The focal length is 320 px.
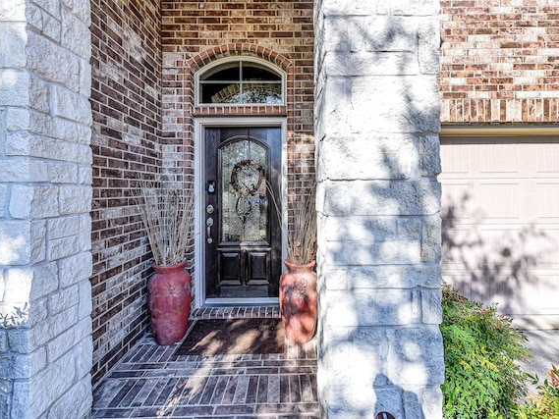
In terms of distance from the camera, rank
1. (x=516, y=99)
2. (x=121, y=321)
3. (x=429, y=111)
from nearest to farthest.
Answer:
(x=429, y=111) → (x=121, y=321) → (x=516, y=99)

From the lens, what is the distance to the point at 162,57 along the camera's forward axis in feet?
11.1

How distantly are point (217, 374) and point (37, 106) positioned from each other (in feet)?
6.32

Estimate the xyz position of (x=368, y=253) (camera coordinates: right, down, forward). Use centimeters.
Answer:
(40, 19, 138)

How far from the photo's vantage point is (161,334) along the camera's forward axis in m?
2.72

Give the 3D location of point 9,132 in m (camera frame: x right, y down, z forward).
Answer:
(-1.19, -0.34, 1.46)

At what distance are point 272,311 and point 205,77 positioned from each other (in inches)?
105

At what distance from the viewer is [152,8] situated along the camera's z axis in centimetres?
319

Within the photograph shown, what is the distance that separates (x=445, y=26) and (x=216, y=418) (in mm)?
3892

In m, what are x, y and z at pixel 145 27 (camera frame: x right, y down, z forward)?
(-1.24, -1.69, 3.02)

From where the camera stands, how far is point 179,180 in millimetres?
3361

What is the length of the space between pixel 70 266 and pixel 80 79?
40.9 inches

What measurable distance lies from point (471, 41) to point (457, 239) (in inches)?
80.2

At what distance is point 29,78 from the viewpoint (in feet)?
4.84

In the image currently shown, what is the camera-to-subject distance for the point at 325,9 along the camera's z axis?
1389 mm

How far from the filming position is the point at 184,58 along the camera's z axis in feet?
11.1

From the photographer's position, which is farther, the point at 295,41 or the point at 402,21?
the point at 295,41

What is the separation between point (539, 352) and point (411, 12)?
3.04m

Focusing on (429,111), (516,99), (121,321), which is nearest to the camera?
(429,111)

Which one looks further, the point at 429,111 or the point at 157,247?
the point at 157,247

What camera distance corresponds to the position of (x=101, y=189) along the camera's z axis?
2.29 meters

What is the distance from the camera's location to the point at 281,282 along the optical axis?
2.85 metres

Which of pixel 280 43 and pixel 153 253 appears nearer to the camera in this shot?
pixel 153 253
